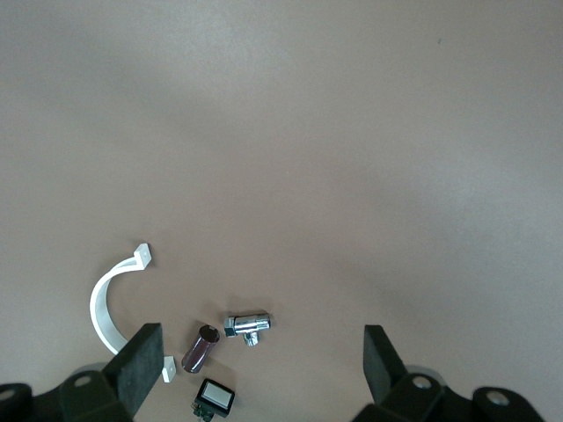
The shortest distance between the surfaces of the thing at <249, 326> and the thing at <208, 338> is 0.017 m.
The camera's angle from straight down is 18 deg.
